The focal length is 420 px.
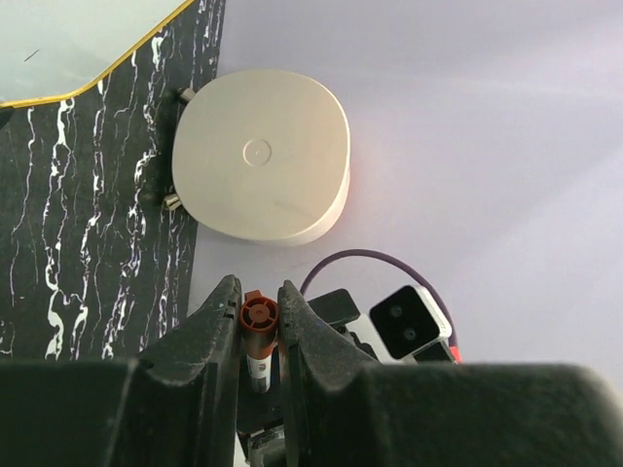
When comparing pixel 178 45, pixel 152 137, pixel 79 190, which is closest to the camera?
pixel 79 190

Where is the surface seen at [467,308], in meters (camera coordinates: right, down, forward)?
(0.260, 0.127, 0.736)

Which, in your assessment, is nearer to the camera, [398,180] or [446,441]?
[446,441]

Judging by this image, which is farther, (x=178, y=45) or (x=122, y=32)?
(x=178, y=45)

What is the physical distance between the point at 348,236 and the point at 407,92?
26.8 cm

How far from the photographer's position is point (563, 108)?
0.725 meters

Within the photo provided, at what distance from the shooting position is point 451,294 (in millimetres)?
740

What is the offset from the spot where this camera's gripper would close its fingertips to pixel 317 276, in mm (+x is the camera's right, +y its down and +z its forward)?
(28, 58, 608)

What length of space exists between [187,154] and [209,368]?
0.517 meters

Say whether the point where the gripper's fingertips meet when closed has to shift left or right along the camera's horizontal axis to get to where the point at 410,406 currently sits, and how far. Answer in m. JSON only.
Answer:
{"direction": "right", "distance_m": 0.027}

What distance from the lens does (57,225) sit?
35.7 centimetres

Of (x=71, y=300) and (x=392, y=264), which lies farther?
(x=392, y=264)

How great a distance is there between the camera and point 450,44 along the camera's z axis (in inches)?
29.25

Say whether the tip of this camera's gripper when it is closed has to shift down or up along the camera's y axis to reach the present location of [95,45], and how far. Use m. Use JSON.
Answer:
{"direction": "up", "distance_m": 0.140}

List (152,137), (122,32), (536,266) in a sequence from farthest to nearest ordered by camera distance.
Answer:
(536,266) → (152,137) → (122,32)

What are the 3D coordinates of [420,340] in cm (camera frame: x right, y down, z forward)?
(7.3, 7.3, 29.5)

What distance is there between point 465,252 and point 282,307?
686 mm

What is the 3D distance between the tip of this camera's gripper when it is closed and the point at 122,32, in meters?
0.216

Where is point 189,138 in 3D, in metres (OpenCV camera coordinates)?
(-0.164, -0.127, 0.550)

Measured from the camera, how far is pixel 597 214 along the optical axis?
2.353ft

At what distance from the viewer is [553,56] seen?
2.383ft

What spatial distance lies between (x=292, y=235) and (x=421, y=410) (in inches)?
19.72

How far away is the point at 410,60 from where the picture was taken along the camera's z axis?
0.748 m

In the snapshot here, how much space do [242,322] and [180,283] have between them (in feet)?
2.003

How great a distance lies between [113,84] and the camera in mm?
414

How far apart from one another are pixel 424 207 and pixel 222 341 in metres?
0.694

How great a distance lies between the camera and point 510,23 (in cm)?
73.4
